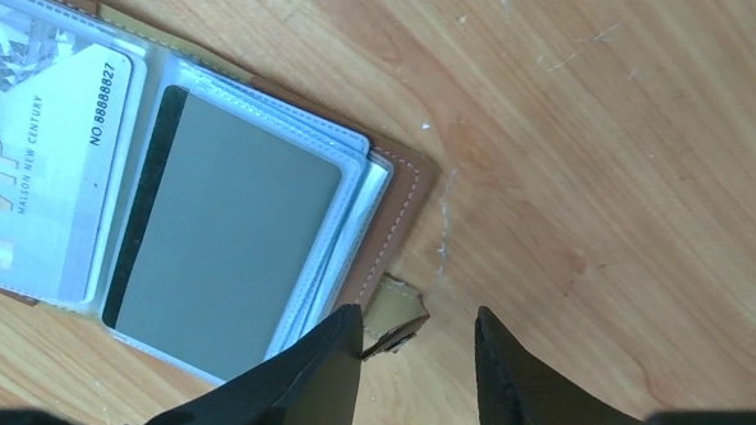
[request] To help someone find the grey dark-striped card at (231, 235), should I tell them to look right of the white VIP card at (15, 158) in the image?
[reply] Yes
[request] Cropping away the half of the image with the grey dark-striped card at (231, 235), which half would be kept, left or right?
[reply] Right
